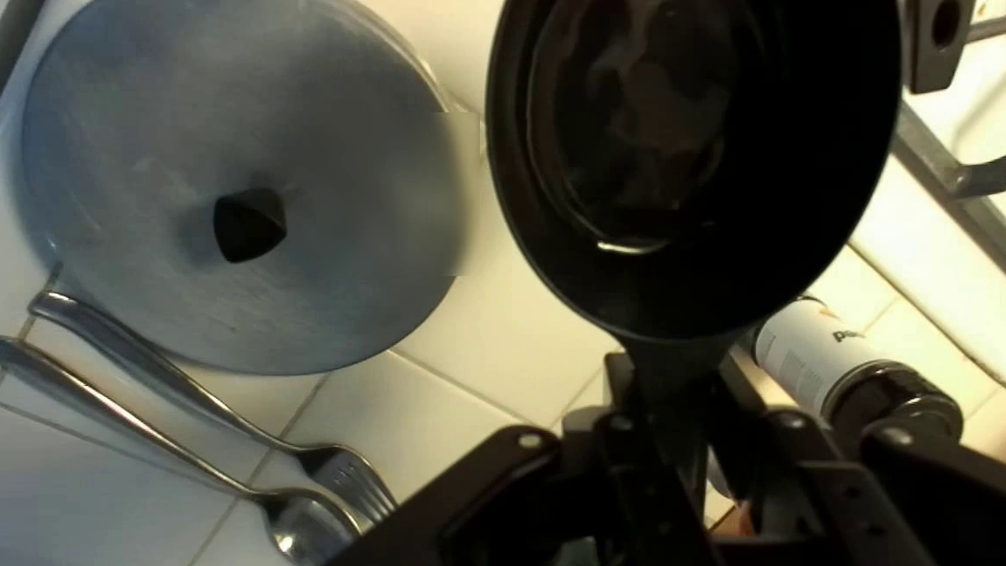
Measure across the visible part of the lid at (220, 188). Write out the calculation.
Physical size ≈ 17.2 cm
Edge pixels: (11, 188), (473, 188)
Size in the image = 473 - 11 = 462 px
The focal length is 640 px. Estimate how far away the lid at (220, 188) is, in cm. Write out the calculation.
Depth = focal length × physical size / size in the image = 640 × 17.2 / 462 = 23.8 cm
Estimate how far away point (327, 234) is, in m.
0.244
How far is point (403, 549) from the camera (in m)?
0.091
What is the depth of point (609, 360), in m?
0.162
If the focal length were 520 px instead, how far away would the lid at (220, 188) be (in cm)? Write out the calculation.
Depth = focal length × physical size / size in the image = 520 × 17.2 / 462 = 19.4 cm
